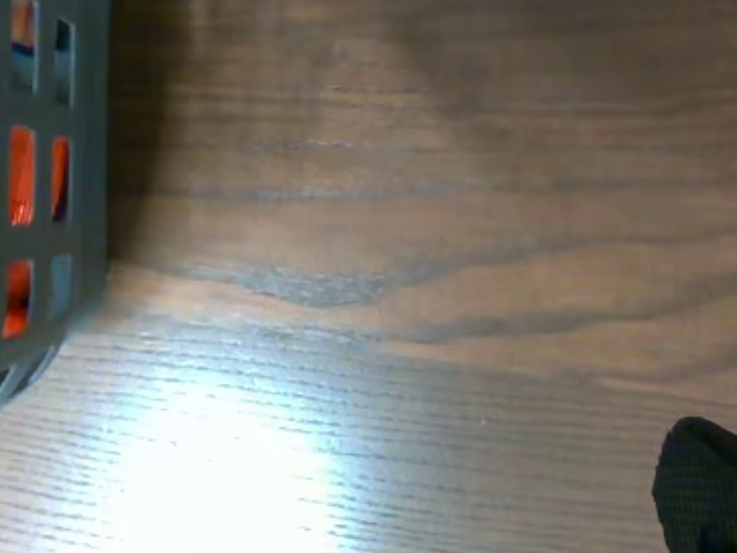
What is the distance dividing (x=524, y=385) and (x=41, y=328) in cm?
15.5

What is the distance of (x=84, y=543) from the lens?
254 millimetres

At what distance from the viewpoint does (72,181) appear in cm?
19.8

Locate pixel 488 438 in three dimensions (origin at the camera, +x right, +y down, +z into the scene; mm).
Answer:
(40, 55, 232)

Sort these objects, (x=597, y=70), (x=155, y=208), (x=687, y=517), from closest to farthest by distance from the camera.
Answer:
(x=687, y=517)
(x=597, y=70)
(x=155, y=208)

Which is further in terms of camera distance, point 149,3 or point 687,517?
point 149,3

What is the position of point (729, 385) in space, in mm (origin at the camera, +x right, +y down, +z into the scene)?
(115, 34, 222)

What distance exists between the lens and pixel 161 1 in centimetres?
23.4

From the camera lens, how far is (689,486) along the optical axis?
0.284ft

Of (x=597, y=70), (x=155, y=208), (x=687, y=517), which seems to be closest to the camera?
(x=687, y=517)

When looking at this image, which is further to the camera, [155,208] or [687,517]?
[155,208]

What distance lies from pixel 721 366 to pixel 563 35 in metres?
0.118

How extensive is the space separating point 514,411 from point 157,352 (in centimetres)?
13.0

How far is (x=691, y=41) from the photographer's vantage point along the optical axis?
21.4 centimetres

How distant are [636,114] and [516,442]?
0.115m

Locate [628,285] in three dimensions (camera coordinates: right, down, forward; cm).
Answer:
(8.4, 0.3, 22.3)

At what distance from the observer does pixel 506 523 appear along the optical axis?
0.234 metres

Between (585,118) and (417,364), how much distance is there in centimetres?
10.0

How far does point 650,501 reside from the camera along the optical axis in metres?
0.091

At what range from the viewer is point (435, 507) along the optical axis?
0.776 ft

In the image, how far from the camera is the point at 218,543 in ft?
0.812

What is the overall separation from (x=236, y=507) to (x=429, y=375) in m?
0.088

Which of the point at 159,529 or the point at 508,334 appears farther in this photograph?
the point at 159,529
